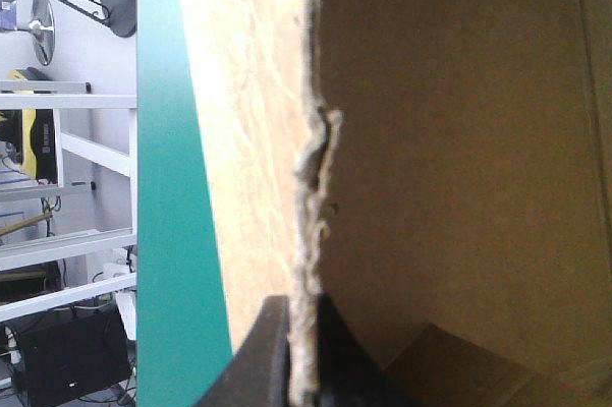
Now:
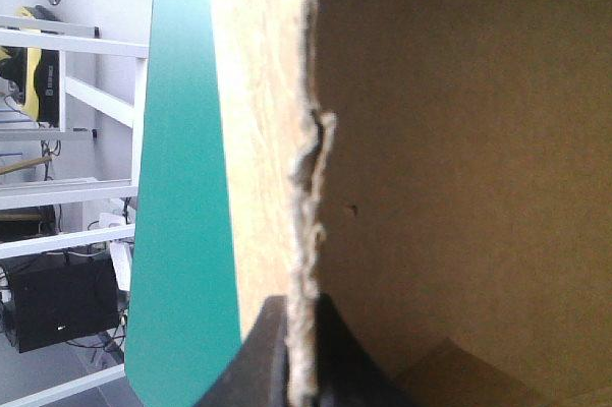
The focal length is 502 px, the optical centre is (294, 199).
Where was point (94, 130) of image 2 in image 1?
[92, 183]
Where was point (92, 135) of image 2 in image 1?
[90, 188]
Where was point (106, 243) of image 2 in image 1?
[112, 294]
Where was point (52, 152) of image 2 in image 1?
[52, 208]
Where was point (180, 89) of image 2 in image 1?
[169, 136]
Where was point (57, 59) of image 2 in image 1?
[51, 117]
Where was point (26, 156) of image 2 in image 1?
[27, 214]
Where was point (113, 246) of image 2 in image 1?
[119, 296]
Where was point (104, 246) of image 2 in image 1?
[110, 297]
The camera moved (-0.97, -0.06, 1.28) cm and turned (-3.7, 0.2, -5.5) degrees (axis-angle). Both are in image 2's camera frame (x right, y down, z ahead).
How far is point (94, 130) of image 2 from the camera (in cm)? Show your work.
Match in image 1: (92, 183)
Lens distortion: small
With the camera's turn undone = (92, 183) rotated by (3.7, -0.2, 5.5) degrees = (93, 131)
Parallax in x = 93 - 94 = -1 px, too small to triangulate
Depth by eye ≈ 329.3 cm
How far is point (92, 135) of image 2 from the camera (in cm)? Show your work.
Match in image 1: (90, 188)
Lens distortion: small
With the camera's turn undone = (90, 188) rotated by (3.7, -0.2, 5.5) degrees = (91, 136)
Parallax in x = 91 - 92 = -1 px, too small to triangulate
Depth by eye ≈ 333.6 cm
